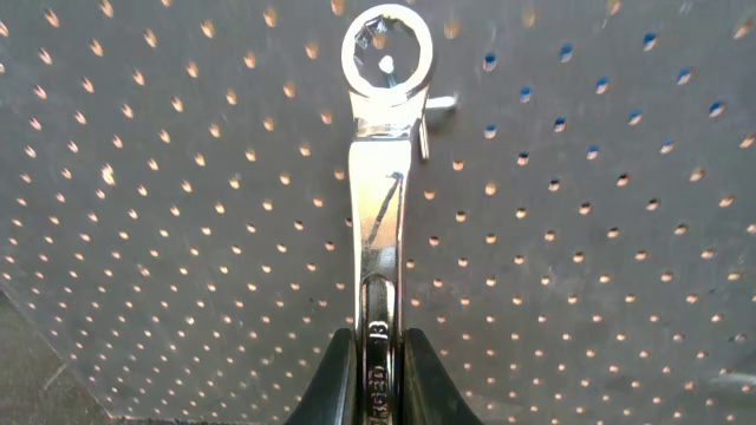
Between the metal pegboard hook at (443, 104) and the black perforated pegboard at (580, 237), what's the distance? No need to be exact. roughly 87 mm
